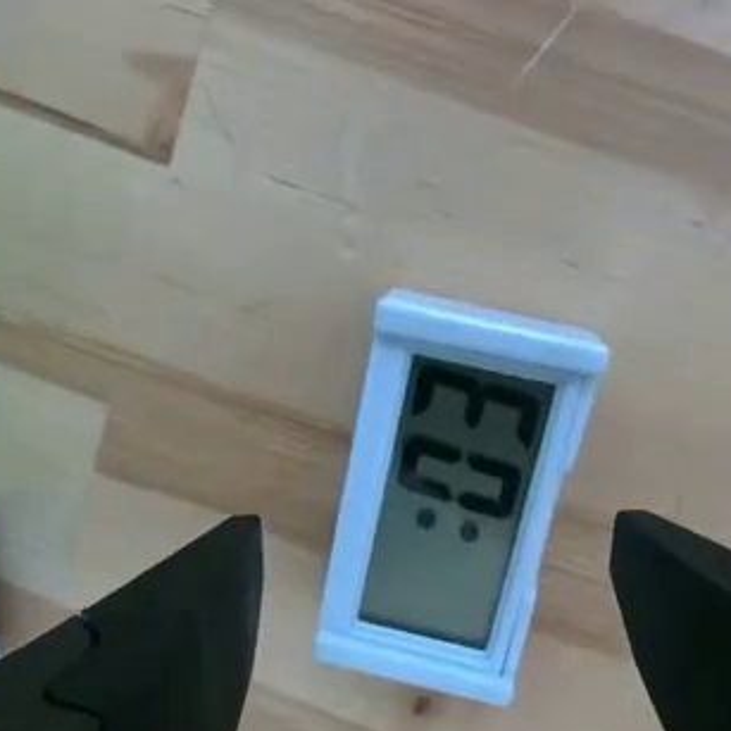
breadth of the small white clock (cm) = 3.2
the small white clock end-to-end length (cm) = 6.2
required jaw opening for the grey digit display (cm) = 2.1
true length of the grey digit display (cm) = 4.5
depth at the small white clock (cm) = 11.7
